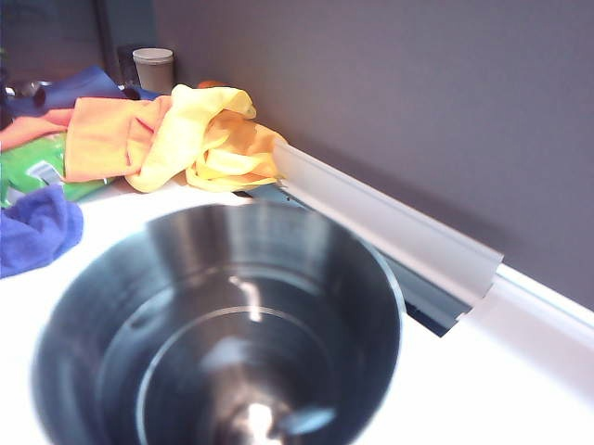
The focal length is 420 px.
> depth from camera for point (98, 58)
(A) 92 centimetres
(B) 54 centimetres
A
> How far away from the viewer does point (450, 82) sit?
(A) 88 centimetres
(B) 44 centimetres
B
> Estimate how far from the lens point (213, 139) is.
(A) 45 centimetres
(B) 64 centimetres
B
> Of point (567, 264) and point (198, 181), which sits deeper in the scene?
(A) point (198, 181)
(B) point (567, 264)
A
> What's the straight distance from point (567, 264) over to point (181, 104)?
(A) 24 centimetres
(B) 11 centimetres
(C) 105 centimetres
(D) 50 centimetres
D
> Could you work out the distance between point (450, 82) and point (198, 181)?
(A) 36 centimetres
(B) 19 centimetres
A
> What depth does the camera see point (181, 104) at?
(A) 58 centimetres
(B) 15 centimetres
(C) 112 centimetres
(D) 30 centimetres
A
